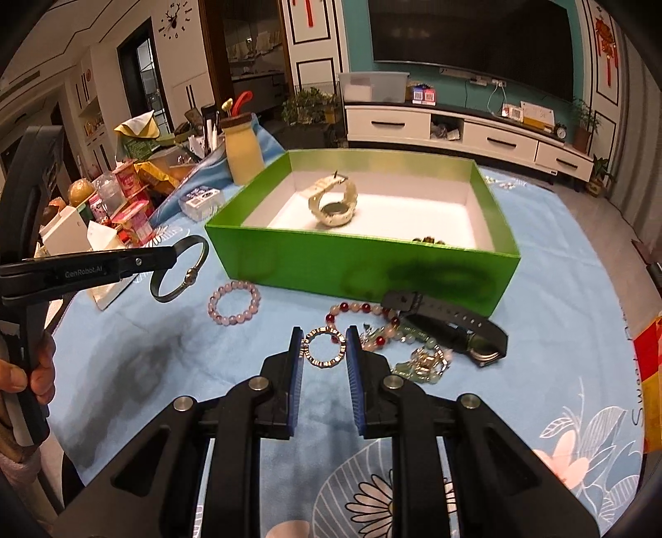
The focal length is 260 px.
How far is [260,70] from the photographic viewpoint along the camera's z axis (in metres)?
2.976

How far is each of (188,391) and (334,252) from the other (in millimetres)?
170

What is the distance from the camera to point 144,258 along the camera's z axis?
152mm

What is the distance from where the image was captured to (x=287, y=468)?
0.427 ft

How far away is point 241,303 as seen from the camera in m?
0.240

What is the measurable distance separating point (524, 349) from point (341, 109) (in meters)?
1.989

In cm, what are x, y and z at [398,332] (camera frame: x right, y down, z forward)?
(5.7, 5.0, 19.2)

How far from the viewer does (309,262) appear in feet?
0.694

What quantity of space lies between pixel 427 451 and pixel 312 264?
178 millimetres

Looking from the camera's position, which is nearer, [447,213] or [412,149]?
[447,213]

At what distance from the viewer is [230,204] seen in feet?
0.832

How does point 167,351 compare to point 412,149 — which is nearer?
point 167,351

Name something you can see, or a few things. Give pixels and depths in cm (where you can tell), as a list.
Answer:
- red-and-white bead bracelet (356, 310)
- green box (364, 260): 19.3 cm
- black watch (451, 327)
- pink bead bracelet (234, 302)
- small sparkly ring (324, 347)
- flowered blue cloth (558, 289)

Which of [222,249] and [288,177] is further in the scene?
[288,177]

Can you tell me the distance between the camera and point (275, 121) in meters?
3.044

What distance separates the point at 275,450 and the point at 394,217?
28.9 centimetres

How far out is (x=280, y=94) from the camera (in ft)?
10.233

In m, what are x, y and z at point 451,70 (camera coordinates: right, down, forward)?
(0.928, -1.487, 1.293)
